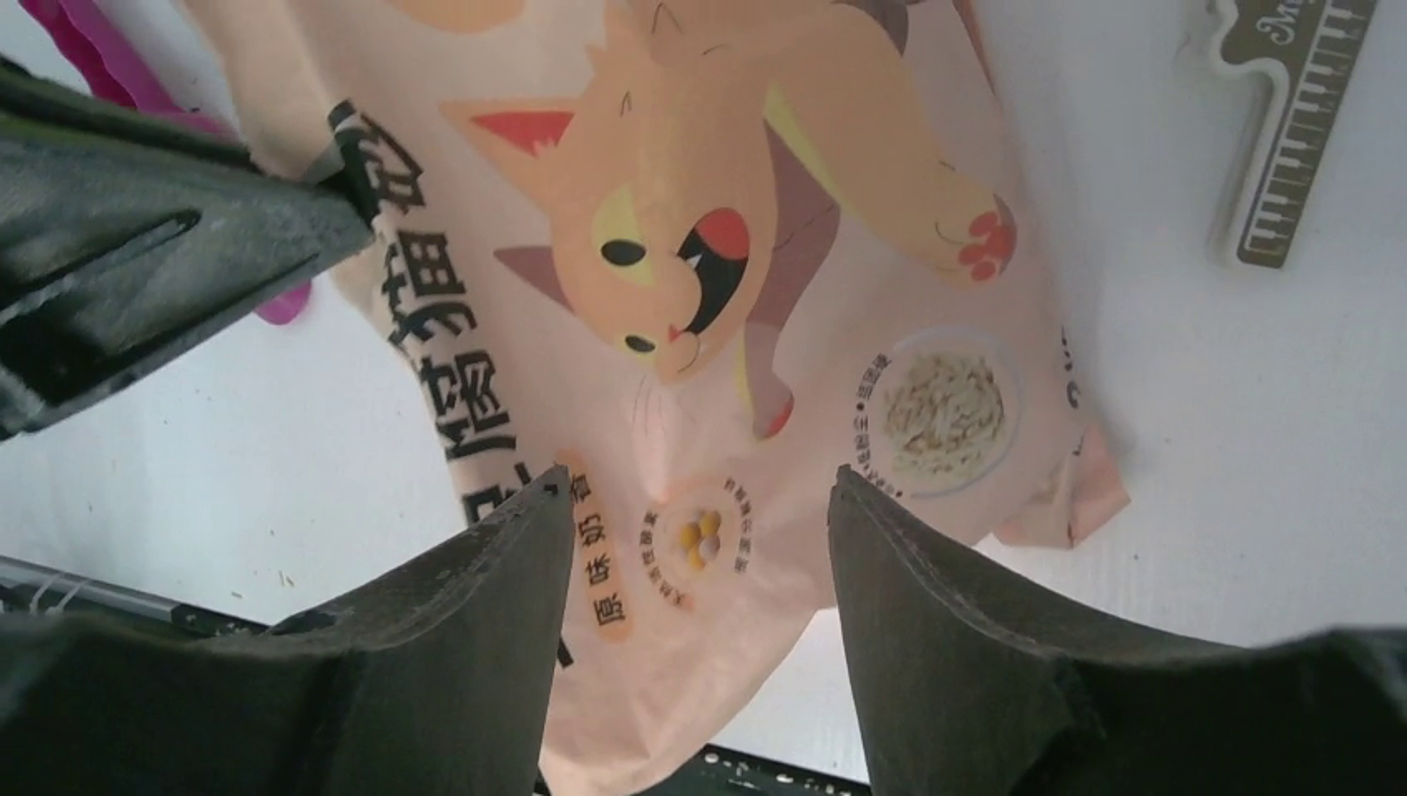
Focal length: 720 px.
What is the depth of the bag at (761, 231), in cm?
19.7
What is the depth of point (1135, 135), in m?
0.23
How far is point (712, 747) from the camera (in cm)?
31.9
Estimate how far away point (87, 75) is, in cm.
36.6
